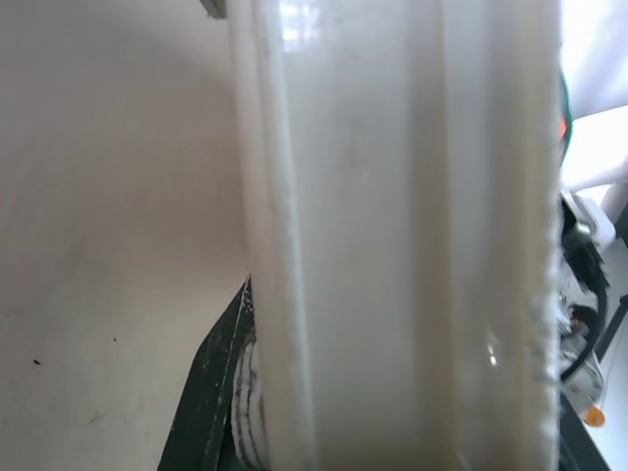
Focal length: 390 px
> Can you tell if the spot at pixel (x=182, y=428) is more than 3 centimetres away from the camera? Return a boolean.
true
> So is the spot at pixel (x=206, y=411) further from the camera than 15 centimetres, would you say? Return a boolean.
false
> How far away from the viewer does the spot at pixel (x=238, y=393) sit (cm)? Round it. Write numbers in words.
six centimetres
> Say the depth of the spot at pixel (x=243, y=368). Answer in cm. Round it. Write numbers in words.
six centimetres
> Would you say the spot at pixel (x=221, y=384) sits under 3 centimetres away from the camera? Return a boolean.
false
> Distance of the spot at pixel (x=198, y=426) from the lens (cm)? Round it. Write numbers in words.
six centimetres
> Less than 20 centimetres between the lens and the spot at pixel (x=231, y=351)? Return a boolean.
true
